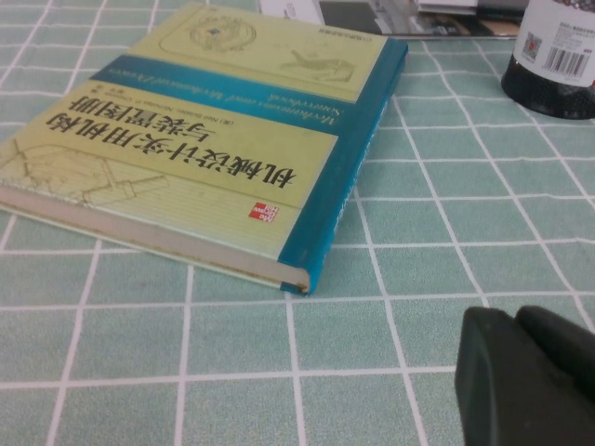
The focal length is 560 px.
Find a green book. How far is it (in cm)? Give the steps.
Position in the image: (233, 130)
Edges: (73, 90), (358, 170)
Size in the image = √((358 − 73)² + (170 − 90)²) = 296 px
True size ≈ 20.2 cm
Depth = focal length × true size ÷ size in the image = 560 × 20.2 ÷ 296 = 38.2 cm
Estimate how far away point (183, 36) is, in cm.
46.5
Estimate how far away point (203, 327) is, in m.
0.274
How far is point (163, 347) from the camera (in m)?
0.264
